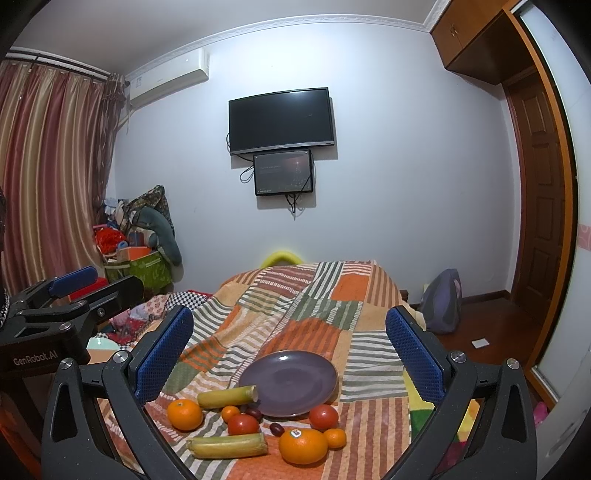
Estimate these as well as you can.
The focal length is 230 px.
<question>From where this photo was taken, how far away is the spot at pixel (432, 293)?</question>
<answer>134 cm</answer>
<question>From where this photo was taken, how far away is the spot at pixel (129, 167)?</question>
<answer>168 cm</answer>
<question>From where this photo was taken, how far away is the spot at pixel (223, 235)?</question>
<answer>167 cm</answer>
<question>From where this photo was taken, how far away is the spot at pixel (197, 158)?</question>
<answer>158 cm</answer>
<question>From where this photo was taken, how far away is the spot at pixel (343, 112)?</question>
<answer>136 cm</answer>
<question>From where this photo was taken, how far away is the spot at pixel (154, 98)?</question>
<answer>152 cm</answer>
